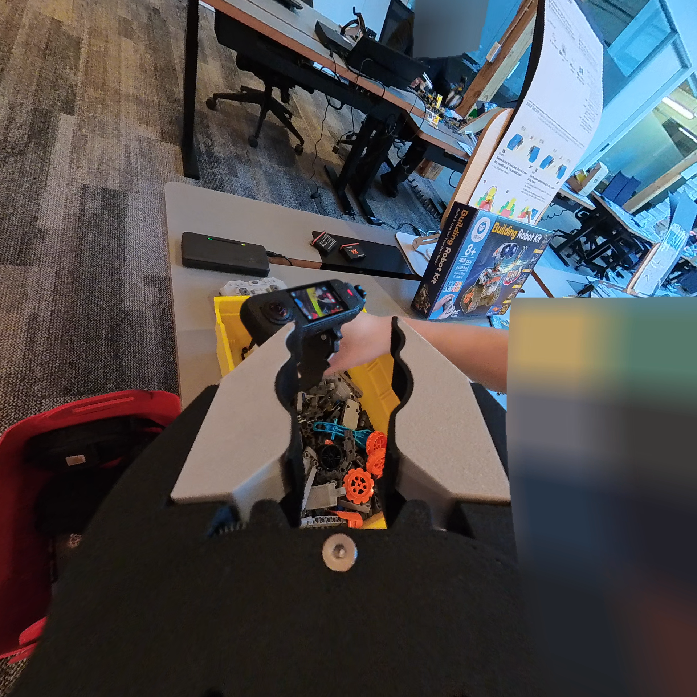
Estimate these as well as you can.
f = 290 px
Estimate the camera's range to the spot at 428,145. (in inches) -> 71.7 inches
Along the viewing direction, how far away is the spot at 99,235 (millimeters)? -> 1176 millimeters
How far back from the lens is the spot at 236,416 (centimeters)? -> 8.2 centimeters
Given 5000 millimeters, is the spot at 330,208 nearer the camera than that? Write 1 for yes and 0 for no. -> 1
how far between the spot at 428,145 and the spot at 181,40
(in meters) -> 2.281 meters
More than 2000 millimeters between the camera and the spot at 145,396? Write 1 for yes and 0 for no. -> 0
